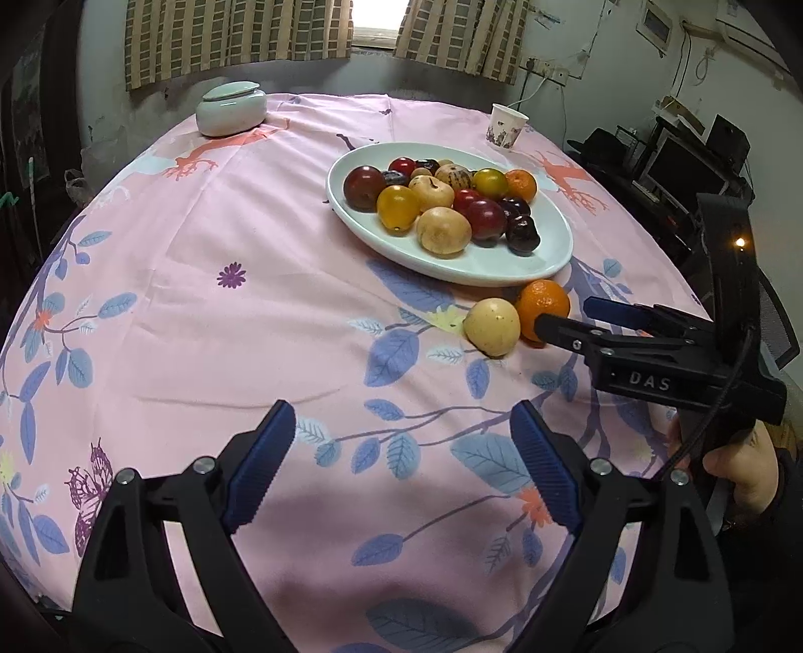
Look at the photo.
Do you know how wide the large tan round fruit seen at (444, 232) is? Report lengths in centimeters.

Approximately 4.5 centimeters.

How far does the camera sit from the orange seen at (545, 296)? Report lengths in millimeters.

Depth: 203 millimeters.

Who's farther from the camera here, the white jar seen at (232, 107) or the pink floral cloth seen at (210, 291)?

The white jar sits farther back.

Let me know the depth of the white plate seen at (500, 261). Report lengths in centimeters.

Approximately 26.7 centimeters.

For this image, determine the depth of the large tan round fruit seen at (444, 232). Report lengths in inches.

Estimated at 9.3 inches.

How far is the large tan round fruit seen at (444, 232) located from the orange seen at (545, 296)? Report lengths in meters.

roughly 0.093 meters

